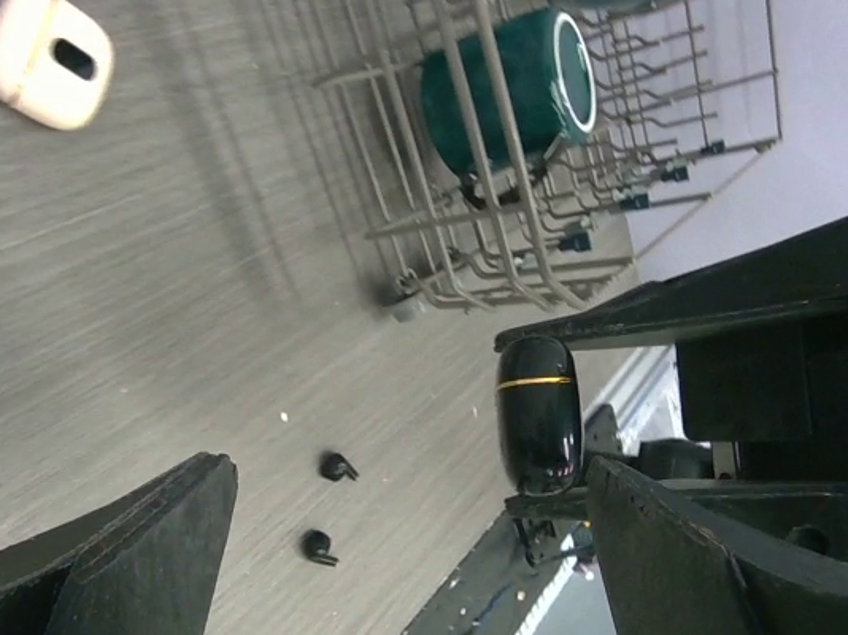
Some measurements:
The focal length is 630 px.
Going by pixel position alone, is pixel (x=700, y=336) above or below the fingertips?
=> Pixel (x=700, y=336) appears above the fingertips in the image.
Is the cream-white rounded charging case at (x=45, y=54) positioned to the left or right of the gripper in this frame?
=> Left, I think.
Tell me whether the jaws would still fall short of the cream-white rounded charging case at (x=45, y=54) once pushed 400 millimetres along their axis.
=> No.
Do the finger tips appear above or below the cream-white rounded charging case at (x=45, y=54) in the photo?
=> The finger tips appear below the cream-white rounded charging case at (x=45, y=54) in the photo.
